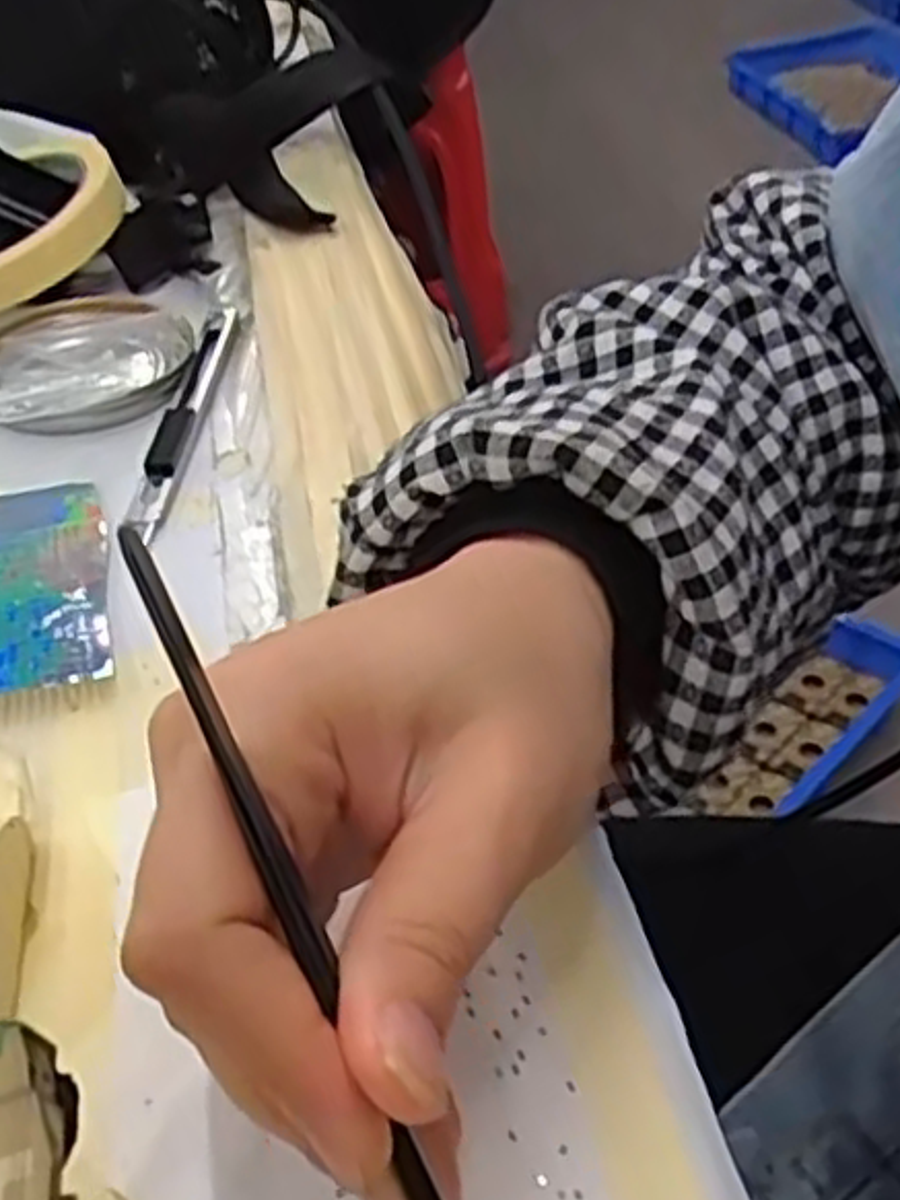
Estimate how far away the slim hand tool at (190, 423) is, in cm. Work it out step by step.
Opposite edges: (229, 306), (138, 532)
Physical size across the line of sight ≈ 8.0 cm
Size in the image = √((229 - 138)² + (532 - 306)²) = 244 px
Focal length ≈ 1230 px
Distance from the camera = focal length · physical size / size in the image = 1230 · 8.0 / 244 = 40.3 cm
